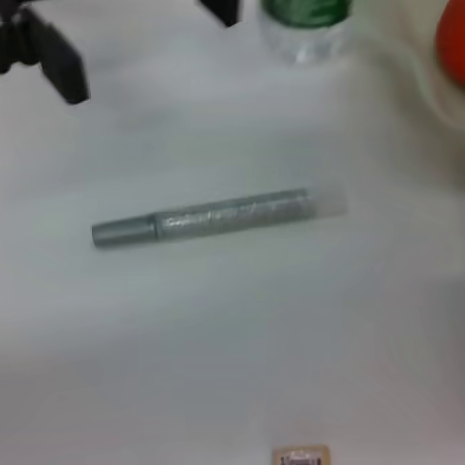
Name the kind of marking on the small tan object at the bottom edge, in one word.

Lettering

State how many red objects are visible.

Just one

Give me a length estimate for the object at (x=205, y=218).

0.131 m

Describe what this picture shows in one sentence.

A slim silver-grey tube with a clear end lies on a white surface, with dark gripper parts, a green and clear object and a red object at the top and a small tan piece at the bottom.

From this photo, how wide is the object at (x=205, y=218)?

0.016 m

